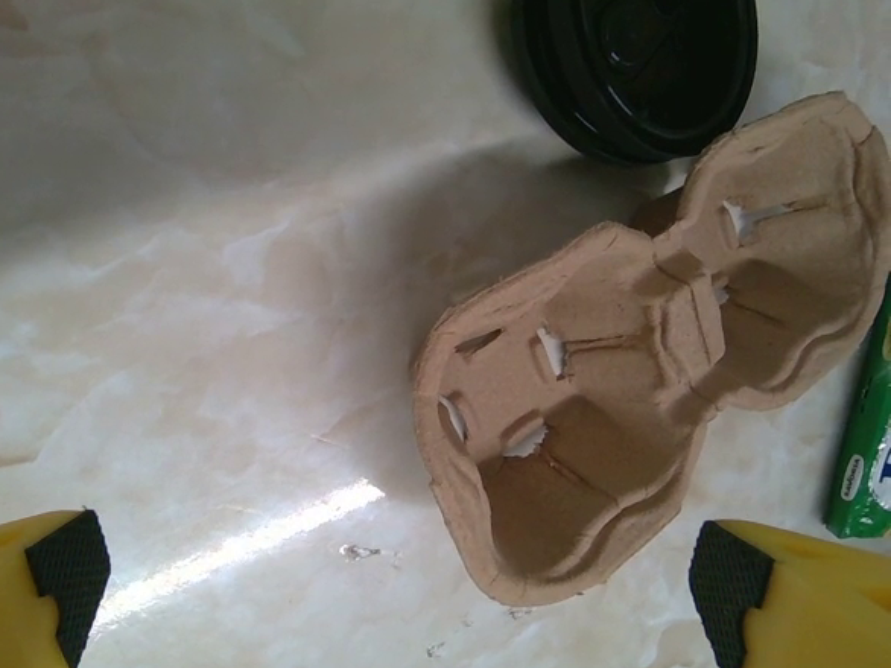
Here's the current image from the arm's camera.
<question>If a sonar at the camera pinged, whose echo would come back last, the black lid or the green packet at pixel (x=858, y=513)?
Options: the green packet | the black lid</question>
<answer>the green packet</answer>
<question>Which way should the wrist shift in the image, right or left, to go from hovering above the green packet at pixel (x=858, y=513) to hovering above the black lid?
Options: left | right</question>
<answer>left</answer>
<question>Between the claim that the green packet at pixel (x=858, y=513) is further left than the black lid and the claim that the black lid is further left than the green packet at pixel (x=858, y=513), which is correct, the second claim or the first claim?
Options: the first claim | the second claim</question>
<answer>the second claim</answer>
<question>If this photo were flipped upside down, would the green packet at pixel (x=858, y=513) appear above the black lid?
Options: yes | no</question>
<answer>yes</answer>
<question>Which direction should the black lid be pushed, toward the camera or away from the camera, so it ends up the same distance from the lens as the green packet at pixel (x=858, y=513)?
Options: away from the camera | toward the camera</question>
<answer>away from the camera</answer>
